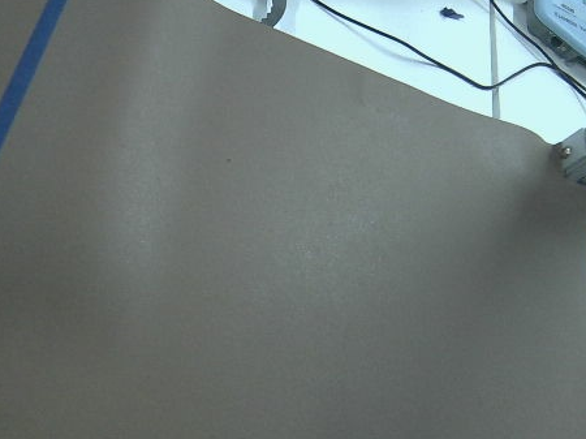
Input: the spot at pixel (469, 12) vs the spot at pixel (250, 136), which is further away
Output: spot at pixel (469, 12)
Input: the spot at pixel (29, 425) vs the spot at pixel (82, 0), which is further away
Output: spot at pixel (82, 0)
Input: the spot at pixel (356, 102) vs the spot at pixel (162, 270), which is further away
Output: spot at pixel (356, 102)
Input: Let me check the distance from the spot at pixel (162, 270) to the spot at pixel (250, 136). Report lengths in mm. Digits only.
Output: 107
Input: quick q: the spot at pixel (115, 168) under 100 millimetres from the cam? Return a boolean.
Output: false
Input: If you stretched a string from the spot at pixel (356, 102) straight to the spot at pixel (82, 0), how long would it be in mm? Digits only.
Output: 186
